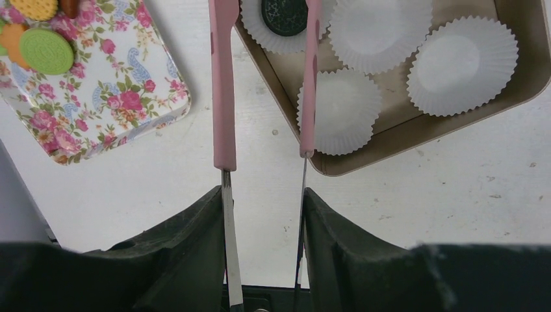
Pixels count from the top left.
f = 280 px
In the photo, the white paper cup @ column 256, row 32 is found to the left of the gripper.
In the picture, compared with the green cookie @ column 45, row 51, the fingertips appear lower.
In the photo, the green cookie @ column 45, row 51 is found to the left of the gripper.
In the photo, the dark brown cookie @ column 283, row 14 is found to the right of the gripper.
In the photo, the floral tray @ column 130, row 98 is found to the left of the gripper.
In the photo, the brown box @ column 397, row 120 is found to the right of the gripper.
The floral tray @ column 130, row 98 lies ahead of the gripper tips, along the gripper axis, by 16.3 centimeters.
